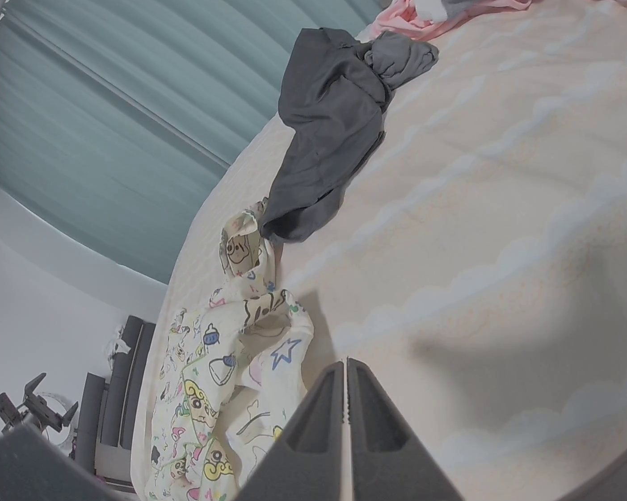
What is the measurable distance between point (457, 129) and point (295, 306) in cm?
18.8

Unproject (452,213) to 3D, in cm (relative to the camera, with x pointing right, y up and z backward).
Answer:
(8.7, 2.3, -12.8)

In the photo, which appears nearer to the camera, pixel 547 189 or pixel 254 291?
pixel 547 189

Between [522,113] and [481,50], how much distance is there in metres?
0.145

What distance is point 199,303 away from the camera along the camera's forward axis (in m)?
0.468

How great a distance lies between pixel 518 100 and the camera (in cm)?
11.1

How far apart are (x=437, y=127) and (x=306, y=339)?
201mm

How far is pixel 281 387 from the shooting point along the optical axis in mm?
123

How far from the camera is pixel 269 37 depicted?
0.927m

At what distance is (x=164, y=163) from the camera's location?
4.564 ft

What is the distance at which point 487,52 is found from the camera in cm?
15.3

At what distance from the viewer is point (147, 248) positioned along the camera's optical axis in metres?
1.953

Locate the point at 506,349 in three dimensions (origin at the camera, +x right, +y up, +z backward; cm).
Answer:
(8.5, -4.6, -7.8)

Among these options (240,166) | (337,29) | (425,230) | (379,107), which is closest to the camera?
(425,230)

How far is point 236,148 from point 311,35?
1.193 metres

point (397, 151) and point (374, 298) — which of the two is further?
point (397, 151)

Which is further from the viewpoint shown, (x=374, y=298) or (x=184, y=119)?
(x=184, y=119)

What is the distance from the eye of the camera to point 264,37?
92.3cm

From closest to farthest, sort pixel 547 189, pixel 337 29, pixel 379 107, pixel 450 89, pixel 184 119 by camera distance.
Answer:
pixel 547 189
pixel 450 89
pixel 379 107
pixel 337 29
pixel 184 119

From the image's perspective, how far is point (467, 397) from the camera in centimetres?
8.2

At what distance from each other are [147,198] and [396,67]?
193.5 cm

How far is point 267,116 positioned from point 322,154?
3.927 ft

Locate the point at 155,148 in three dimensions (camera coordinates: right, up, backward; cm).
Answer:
(-106.3, 66.0, -129.9)
